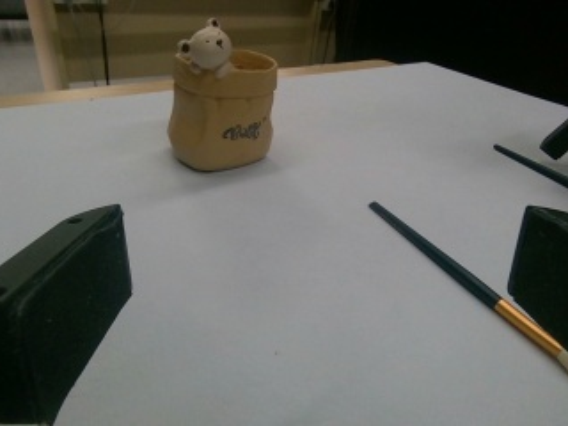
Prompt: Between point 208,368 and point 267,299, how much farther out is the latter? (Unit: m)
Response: approximately 0.035 m

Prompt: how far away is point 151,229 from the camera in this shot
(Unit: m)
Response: approximately 0.233 m

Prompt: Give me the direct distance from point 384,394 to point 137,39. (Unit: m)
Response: approximately 1.655 m

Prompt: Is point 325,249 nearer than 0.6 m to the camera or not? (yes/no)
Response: yes

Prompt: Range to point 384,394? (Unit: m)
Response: approximately 0.162 m

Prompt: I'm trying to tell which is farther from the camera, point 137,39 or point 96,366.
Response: point 137,39

